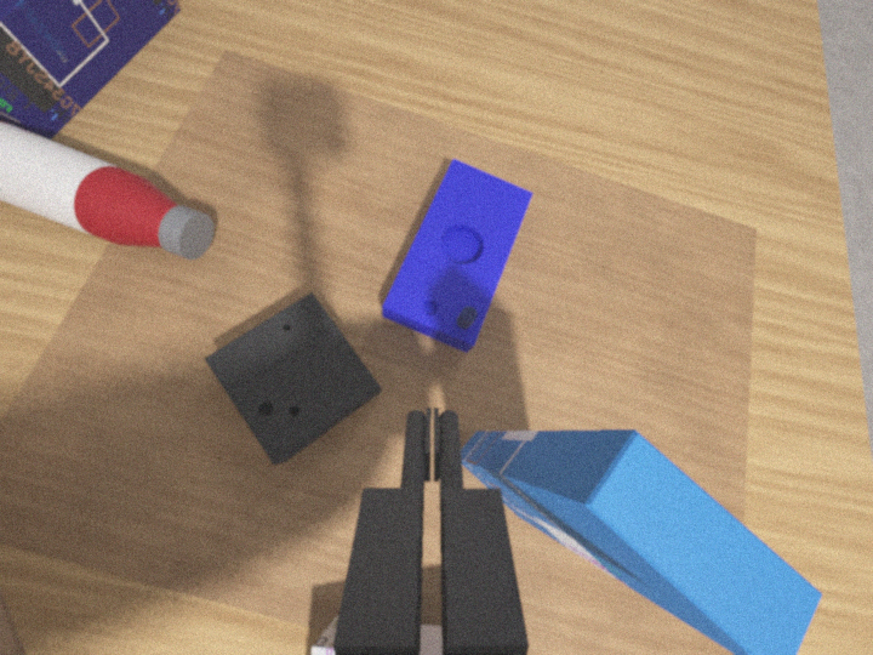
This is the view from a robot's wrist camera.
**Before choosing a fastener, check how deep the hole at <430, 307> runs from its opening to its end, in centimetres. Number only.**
0.4

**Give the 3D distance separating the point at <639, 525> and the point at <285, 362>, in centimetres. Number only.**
19.1

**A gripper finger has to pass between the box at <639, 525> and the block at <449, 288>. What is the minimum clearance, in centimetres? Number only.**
5.2

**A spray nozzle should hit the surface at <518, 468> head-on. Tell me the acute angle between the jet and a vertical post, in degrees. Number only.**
90

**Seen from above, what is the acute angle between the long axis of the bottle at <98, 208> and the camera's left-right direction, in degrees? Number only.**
20

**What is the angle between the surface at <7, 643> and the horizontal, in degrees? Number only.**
90

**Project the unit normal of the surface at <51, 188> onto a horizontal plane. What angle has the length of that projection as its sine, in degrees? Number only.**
28

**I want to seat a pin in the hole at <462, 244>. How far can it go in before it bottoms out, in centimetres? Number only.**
0.9

